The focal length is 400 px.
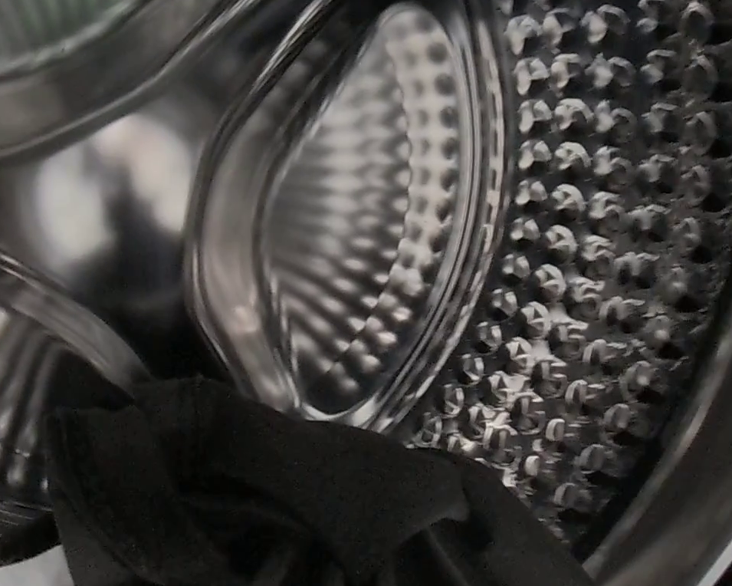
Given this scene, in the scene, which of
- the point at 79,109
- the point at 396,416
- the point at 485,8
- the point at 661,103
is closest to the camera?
the point at 79,109

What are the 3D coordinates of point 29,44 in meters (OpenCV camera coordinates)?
(-0.137, -0.101, 0.113)

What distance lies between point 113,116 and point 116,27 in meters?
0.038

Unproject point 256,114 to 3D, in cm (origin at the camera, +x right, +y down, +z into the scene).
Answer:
(-5.2, -8.5, 17.6)

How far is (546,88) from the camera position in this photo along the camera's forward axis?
0.734ft

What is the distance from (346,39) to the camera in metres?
0.191

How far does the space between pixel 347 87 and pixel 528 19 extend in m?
0.125

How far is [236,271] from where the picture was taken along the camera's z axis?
7.84 inches

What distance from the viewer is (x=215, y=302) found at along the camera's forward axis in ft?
0.642

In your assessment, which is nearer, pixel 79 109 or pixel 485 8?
pixel 79 109

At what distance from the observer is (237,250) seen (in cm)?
19.6

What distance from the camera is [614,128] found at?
195 millimetres

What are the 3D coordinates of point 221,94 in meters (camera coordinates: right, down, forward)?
(-0.065, -0.089, 0.161)

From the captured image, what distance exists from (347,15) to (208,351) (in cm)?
19.5

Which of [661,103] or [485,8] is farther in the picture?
[485,8]

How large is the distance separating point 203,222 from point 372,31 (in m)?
0.144

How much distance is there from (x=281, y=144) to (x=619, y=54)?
0.194m

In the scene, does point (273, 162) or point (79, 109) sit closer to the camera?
point (79, 109)

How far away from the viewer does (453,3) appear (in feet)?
0.719

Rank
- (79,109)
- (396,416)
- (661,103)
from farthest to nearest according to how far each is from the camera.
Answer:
(396,416)
(661,103)
(79,109)

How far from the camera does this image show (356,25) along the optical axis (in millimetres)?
192

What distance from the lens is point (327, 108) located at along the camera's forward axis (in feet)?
0.670

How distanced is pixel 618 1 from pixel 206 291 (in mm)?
270
